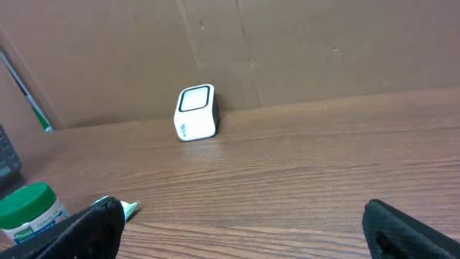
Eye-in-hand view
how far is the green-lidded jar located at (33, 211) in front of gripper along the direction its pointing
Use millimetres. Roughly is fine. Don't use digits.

One hundred seventy-five millimetres

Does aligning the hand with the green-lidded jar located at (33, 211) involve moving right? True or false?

False

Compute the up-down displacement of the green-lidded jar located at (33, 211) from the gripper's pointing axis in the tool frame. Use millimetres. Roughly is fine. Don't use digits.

One hundred seventy-seven millimetres down

